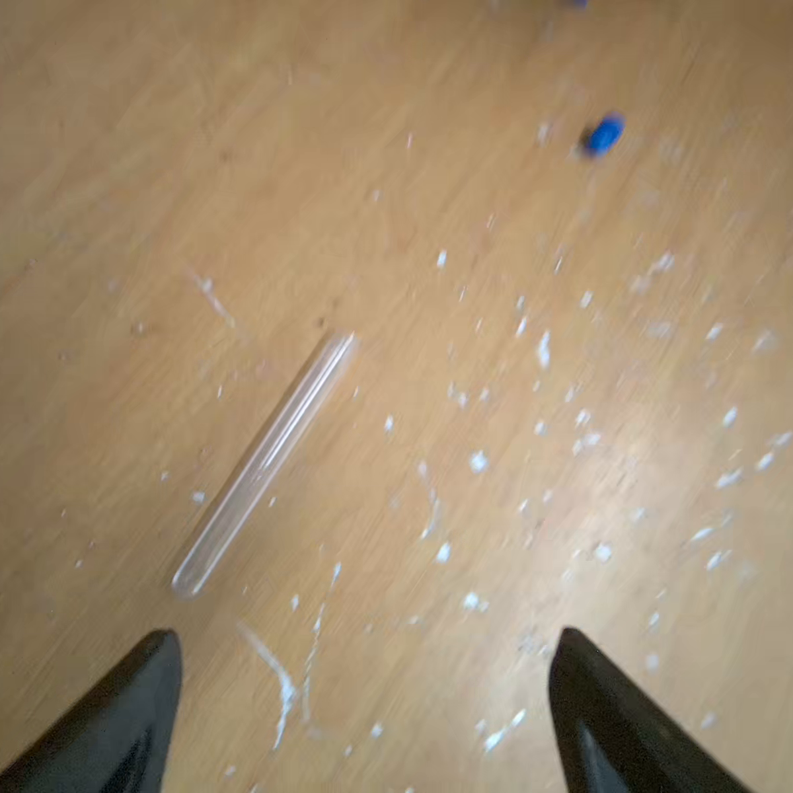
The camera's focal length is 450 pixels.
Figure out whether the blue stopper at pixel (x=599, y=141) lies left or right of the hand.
right

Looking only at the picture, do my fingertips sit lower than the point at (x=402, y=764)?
no

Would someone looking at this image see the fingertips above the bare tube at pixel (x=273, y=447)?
no

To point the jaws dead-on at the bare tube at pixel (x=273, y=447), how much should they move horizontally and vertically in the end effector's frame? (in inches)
1.8 inches to the left / 1.6 inches down

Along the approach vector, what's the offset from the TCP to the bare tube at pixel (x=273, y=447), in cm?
14.0 centimeters

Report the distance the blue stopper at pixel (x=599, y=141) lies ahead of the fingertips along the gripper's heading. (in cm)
27.3 centimeters

